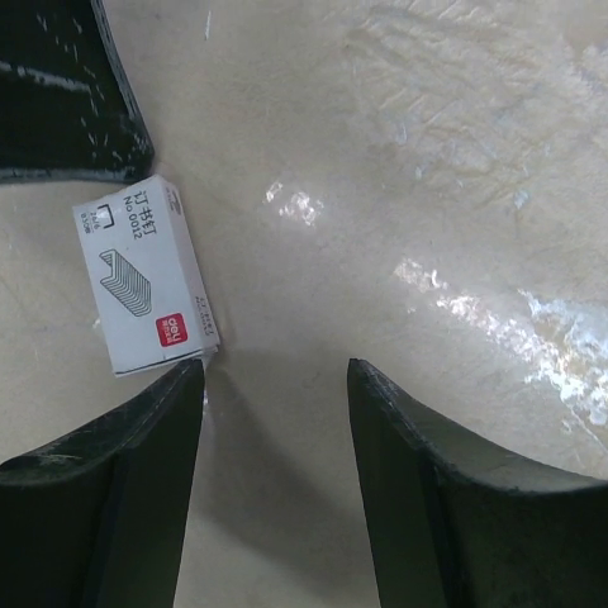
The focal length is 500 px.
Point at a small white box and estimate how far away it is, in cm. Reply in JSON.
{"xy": [157, 319], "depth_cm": 14.7}
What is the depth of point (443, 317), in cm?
14.9
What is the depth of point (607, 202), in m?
0.142
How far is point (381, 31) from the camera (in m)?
0.153
